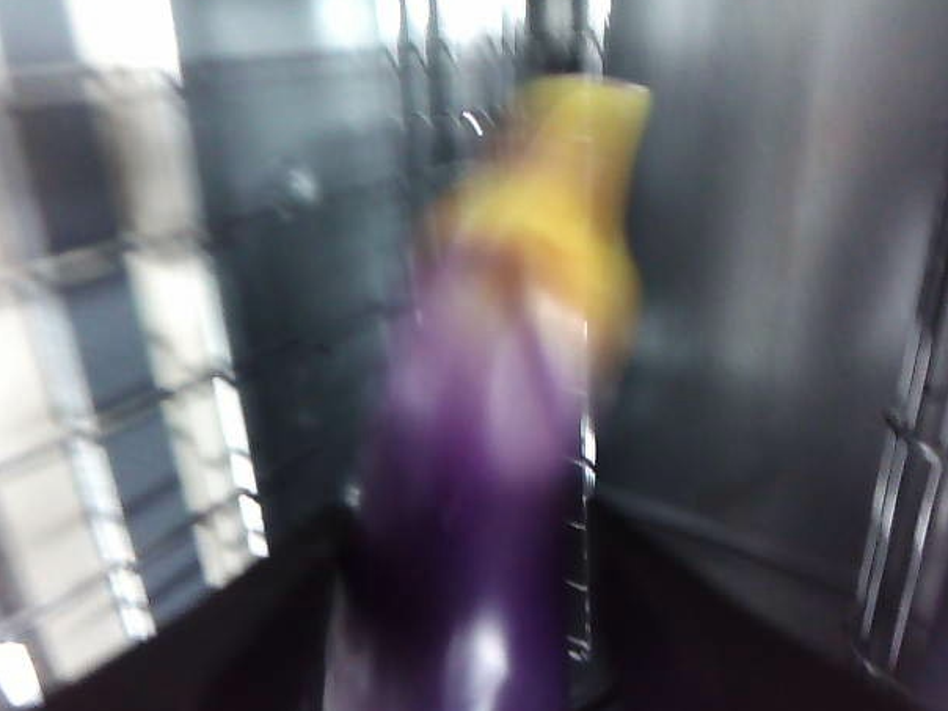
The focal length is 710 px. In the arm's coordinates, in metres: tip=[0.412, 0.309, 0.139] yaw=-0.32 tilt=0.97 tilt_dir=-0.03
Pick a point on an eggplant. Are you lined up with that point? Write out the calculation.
Eggplant: pixel (465, 529)
Where the gripper would land if lowered straight down: (119, 430)
Error right in the image: about -0.017 m (measured parallel to the ground, though from here the point appears right of the landing spot)
Error up in the image: about 0.007 m (measured parallel to the ground, though from here the point appears below the landing spot)
Image right, in the arm's axes = (cos(yaw), sin(yaw)) = (cos(-0.32), sin(-0.32)) = (0.949, -0.315)
Image up, in the arm's axes = (-sin(yaw), cos(yaw)) = (0.315, 0.949)
Move = error right * image right + error up * image up = -0.017 * (0.949, -0.315) + 0.007 * (0.315, 0.949) = (-0.014, 0.012) m
Target = tip + move = (0.412, 0.309) + (-0.014, 0.012) = (0.398, 0.321) m
Distance to move = sqrt((-0.014)^2 + 0.012^2) = 0.018 m
Lined up (within 0.02 m)? 0.018 < 0.02, so yes
